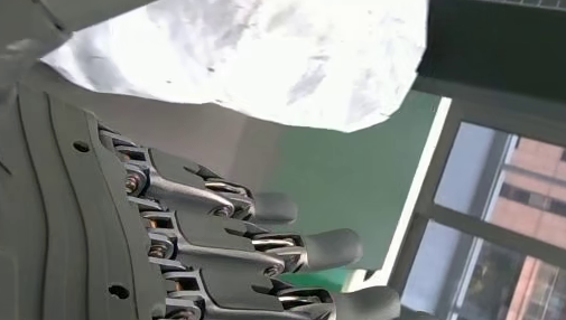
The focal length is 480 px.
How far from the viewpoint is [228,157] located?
0.328 metres

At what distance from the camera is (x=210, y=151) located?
1.035 ft

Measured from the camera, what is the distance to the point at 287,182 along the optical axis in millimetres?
430

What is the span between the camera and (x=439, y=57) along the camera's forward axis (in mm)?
266

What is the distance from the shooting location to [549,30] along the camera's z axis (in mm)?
235

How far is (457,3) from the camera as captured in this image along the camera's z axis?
0.267m

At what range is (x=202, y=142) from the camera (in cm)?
30.8
